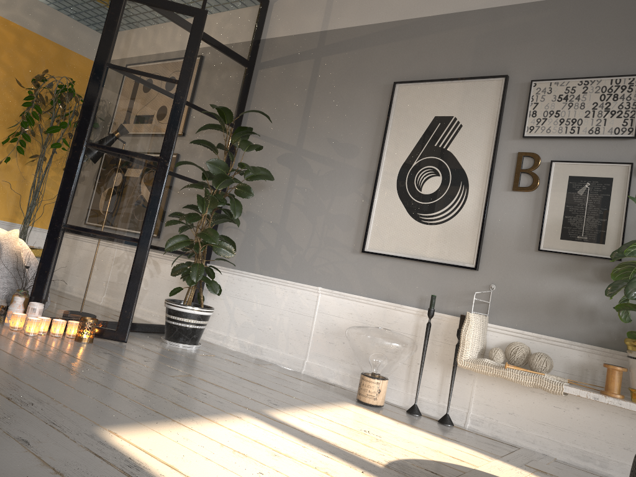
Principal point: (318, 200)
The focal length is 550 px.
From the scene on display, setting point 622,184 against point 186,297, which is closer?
point 622,184

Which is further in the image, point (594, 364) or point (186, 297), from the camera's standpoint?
point (186, 297)

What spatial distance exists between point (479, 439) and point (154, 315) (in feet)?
8.24

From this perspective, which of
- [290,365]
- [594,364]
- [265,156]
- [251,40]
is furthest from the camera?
[251,40]

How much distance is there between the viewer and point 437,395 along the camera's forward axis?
3.25 meters

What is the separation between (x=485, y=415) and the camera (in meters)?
3.07

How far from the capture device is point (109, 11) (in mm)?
3728

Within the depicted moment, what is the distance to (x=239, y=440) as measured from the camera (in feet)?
6.77

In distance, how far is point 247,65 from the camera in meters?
4.78

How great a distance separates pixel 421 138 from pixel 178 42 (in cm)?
179

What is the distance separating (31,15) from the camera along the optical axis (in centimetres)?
588

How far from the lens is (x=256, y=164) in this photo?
15.0 feet

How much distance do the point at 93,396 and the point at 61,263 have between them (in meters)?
1.52

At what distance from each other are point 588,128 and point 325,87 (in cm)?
198

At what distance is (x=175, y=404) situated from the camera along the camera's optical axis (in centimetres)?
238

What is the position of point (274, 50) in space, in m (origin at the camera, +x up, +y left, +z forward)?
(1.30, 0.37, 4.75)

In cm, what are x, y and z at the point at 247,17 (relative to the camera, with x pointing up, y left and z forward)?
(159, 61, 476)

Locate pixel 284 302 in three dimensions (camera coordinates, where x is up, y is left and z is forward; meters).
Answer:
(-0.75, 0.25, 4.06)

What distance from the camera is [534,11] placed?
136 inches

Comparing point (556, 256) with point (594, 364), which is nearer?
point (594, 364)

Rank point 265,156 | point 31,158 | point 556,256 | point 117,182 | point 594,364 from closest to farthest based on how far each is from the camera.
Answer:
point 594,364 → point 556,256 → point 117,182 → point 265,156 → point 31,158

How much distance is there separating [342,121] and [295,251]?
104 centimetres

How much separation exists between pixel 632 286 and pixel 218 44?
3.45 meters
